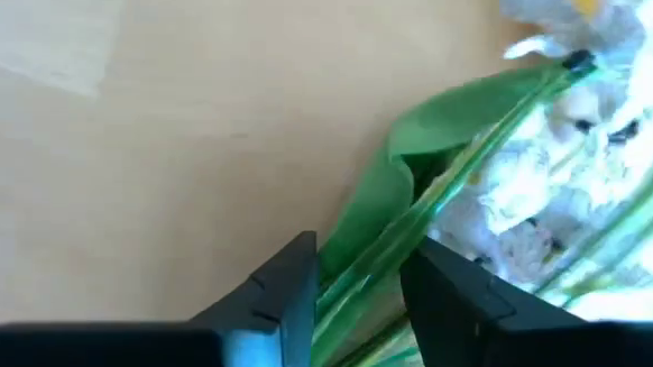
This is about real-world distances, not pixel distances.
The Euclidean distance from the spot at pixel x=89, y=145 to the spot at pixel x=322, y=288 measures 8.6 centimetres.
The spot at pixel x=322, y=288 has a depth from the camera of 10.6 centimetres.
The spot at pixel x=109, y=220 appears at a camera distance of 11.6 centimetres.
